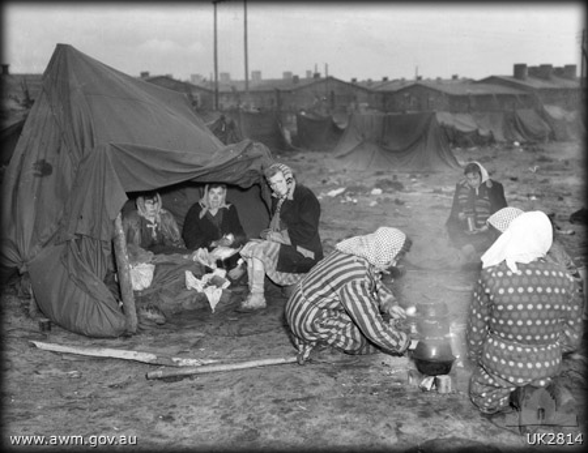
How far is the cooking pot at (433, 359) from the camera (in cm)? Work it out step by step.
Edge pixels: (411, 356), (454, 356)
Real span ≈ 28.5 cm
Span in pixels = 454 − 411 = 43 px
Focal length ≈ 620 px
Distance from the camera = focal length × real span / span in pixels = 620 × 28.5 / 43 = 410.9 cm
